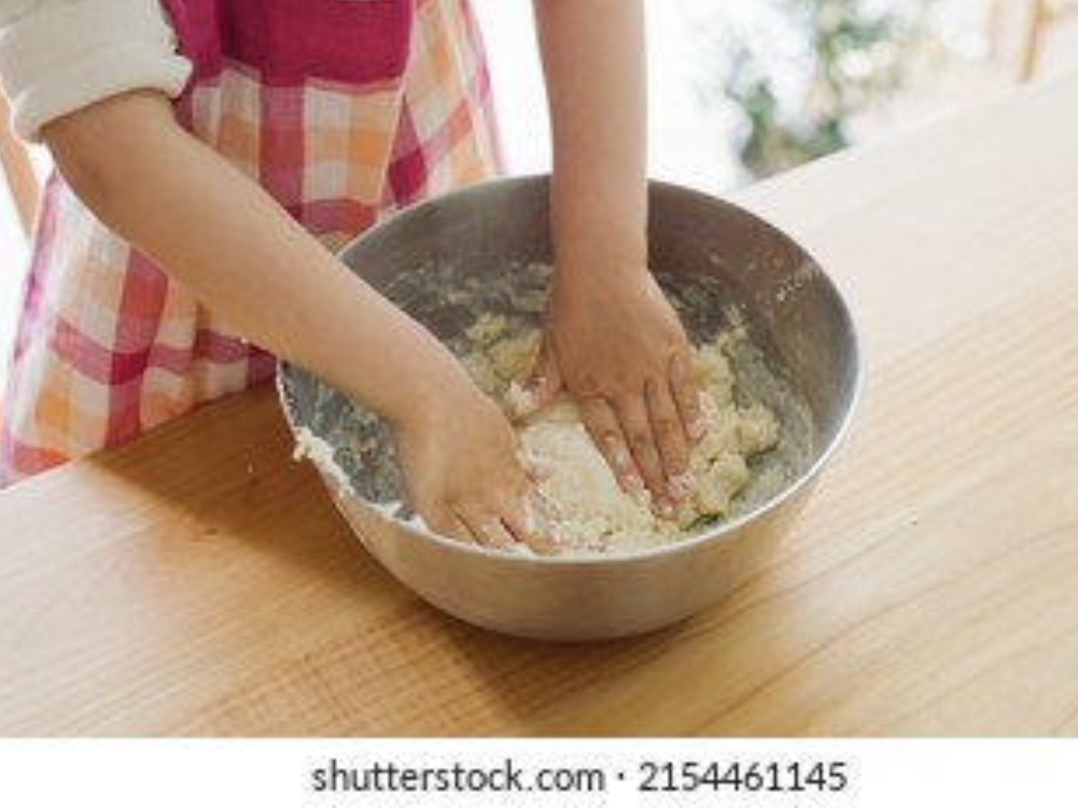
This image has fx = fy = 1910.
(1) I want to know how far the point at (211, 466) is from the camera. Give it in inches. No need to be exact.
Solution: It's about 36 in away.
(2) I want to know how far the stainless steel mixing bowl seen at (708, 295) is from the camera. Give it in inches. No need to be exact.
Solution: It's about 38 in away.
(3) I want to know how far the bowl rim seen at (642, 550) is from the camera. Give it in inches. No need to be exact.
Solution: It's about 31 in away.
(4) I want to know how far the dough seen at (589, 470) is from the camera. Give it in inches. No need to be exact.
Solution: It's about 36 in away.
